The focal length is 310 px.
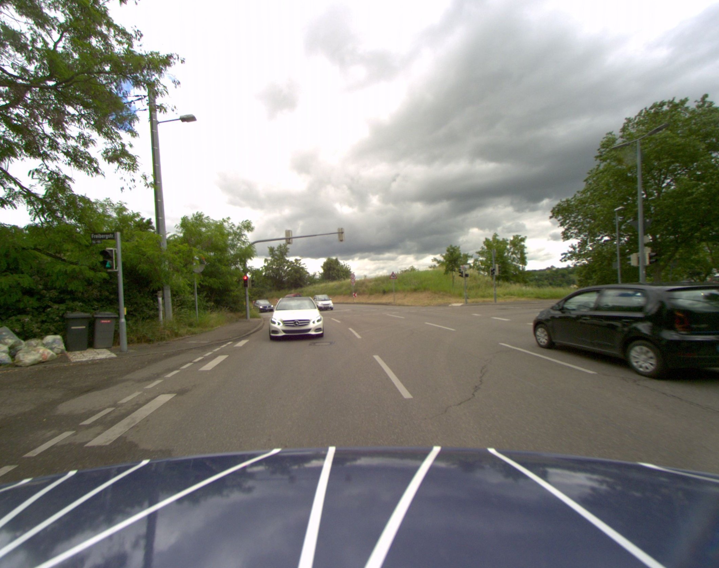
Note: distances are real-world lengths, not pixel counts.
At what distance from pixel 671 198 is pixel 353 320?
96.9ft

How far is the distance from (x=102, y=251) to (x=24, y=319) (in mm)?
2628

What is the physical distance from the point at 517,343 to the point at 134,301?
12548mm

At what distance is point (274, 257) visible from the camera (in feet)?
218

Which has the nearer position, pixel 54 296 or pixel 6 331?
pixel 6 331

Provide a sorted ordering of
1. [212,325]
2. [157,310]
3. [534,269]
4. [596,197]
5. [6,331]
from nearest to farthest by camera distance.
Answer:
[6,331]
[157,310]
[212,325]
[596,197]
[534,269]

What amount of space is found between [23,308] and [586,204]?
46362 millimetres

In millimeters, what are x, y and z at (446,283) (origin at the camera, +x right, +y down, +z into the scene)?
(8925, -62, 33640)

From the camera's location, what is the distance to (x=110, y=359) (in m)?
7.61

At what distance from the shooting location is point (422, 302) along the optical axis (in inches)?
1132

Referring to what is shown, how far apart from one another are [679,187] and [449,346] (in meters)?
31.7

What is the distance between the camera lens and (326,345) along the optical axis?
9341 mm

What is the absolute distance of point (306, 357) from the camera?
786 centimetres

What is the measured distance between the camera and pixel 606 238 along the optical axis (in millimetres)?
35520

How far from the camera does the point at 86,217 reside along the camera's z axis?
858 cm

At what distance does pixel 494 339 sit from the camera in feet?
30.6

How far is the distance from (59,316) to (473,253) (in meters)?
55.9

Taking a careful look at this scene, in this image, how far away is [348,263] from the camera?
70723mm

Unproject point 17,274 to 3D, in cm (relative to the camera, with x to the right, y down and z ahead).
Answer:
(-1089, -31, 892)

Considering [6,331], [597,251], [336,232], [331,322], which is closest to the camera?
[6,331]

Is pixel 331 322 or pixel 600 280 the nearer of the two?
pixel 331 322

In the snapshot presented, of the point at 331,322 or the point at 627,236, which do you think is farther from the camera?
the point at 627,236

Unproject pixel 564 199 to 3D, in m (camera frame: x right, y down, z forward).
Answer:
(22.99, -9.56, 37.80)
